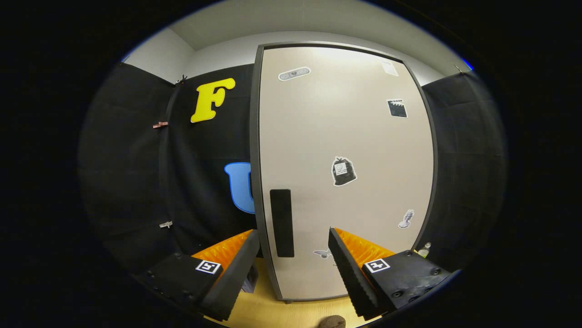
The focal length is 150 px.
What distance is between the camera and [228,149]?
64.4cm

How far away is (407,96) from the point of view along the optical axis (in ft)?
0.62

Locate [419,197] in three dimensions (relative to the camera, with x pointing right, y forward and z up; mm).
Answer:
(238, 205, -60)

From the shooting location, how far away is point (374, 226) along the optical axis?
8.40 inches

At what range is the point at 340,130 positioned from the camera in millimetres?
205

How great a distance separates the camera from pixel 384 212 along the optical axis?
0.21m

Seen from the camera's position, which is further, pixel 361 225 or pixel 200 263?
pixel 361 225

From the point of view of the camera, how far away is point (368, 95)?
19.8 cm

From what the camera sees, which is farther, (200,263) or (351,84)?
(351,84)

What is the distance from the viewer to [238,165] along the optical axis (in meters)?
0.64

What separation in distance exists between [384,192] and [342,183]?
78mm

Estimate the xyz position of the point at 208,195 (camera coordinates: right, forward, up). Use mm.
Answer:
(-433, 654, -145)

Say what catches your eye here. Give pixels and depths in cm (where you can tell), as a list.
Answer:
- closed shoe cabinet door [346,136]: 20.5 cm
- wooden floor [272,314]
- dark handle [281,223]: 21.7 cm

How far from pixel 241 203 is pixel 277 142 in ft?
1.80

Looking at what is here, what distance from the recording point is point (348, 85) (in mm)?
199

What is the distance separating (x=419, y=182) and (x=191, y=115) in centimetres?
96.9

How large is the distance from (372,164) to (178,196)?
88.6cm
